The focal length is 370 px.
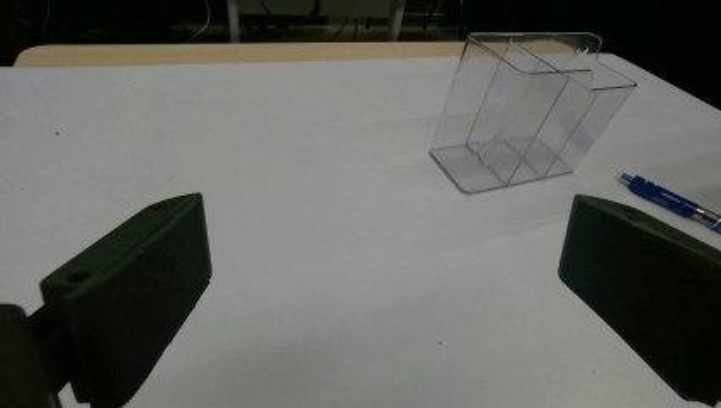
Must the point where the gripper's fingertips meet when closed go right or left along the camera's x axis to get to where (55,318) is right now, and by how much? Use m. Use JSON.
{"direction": "left", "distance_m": 0.055}

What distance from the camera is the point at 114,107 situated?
0.994 ft

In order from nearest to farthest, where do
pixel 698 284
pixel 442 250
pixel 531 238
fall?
pixel 698 284, pixel 442 250, pixel 531 238

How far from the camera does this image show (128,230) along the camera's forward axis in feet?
0.235

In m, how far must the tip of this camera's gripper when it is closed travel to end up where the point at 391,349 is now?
0.110

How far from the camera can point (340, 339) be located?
193 millimetres

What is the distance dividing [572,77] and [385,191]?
14.4cm

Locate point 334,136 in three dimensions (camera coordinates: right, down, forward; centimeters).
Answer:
(-2.3, -5.8, 31.9)

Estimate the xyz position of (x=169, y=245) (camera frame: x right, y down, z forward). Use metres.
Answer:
(-0.039, 0.008, 0.074)

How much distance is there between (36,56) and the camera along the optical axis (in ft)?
1.246

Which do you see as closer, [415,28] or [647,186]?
[647,186]

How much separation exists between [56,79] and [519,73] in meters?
0.374

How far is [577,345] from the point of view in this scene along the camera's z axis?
0.210 metres

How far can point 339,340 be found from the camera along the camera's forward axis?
19.2cm

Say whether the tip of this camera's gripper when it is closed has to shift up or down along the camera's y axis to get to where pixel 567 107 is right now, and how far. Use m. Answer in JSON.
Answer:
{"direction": "up", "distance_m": 0.069}

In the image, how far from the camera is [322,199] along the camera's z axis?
0.863 ft

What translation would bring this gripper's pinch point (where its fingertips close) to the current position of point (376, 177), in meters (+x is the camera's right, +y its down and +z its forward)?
(0.002, -0.023, 0.178)

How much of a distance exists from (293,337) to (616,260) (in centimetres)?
15.4

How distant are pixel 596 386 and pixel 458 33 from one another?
2415 millimetres

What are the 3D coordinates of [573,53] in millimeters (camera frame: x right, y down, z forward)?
(177, -125, 305)

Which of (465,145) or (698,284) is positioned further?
(465,145)

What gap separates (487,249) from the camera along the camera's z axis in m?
0.253

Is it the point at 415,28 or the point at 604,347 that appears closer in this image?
the point at 604,347

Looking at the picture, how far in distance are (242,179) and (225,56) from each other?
23.9cm

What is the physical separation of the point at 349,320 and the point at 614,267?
14.6 cm

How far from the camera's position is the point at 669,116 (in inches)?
17.96

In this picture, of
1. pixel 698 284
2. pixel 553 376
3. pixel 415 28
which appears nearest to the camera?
pixel 698 284
